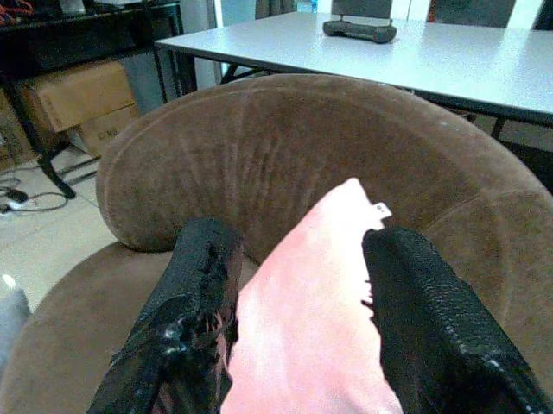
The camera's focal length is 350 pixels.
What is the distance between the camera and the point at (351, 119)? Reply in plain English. The distance between the camera and the point at (351, 119) comes out to 0.558 m.
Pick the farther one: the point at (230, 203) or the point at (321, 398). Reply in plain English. Between the point at (230, 203) and the point at (321, 398), the greater distance from the camera belongs to the point at (230, 203).
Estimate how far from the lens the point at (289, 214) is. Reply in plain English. Measured from the camera, the point at (289, 214) is 0.624 m away.
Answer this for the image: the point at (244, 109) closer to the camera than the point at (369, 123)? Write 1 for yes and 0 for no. 0
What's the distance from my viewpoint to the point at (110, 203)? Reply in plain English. The point at (110, 203) has a depth from the camera of 0.718 m.
